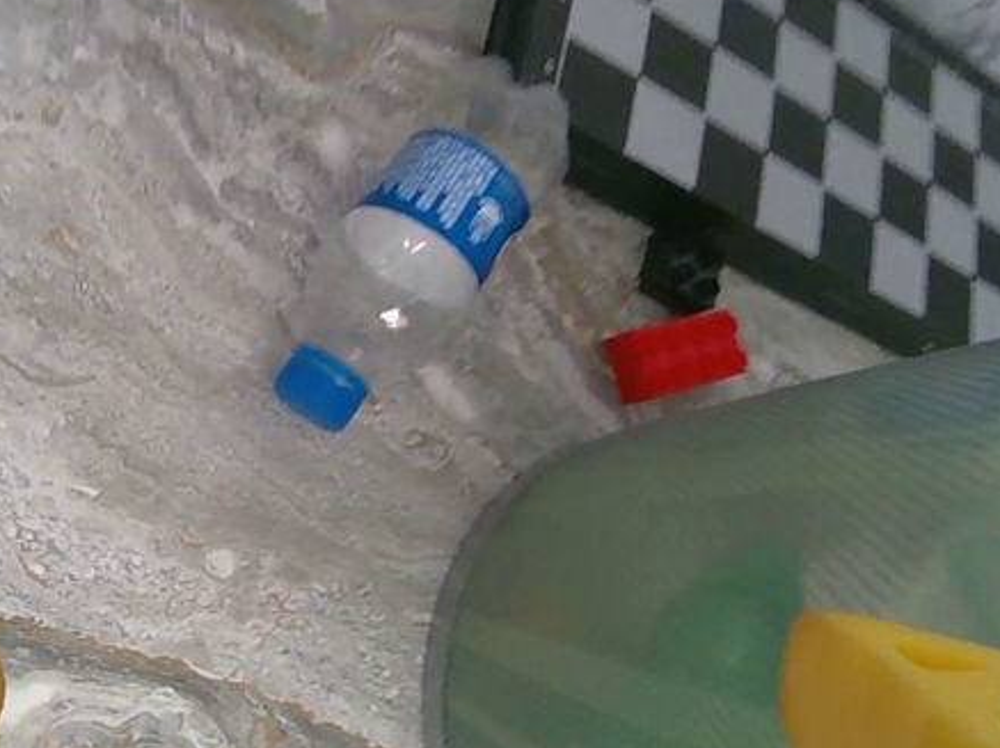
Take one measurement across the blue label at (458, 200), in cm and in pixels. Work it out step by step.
Real size ≈ 5.2 cm
Edge pixels: (396, 156), (510, 238)
Size in pixels = √((510 − 396)² + (238 − 156)²) = 140 px
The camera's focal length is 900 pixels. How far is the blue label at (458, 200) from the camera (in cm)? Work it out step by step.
Depth = focal length × real size / size in pixels = 900 × 5.2 / 140 = 33.4 cm
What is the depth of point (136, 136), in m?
0.335
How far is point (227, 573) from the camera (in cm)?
31.7
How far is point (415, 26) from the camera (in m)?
0.402
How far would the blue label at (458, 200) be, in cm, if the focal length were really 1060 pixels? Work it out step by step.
Depth = focal length × real size / size in pixels = 1060 × 5.2 / 140 = 39.4 cm
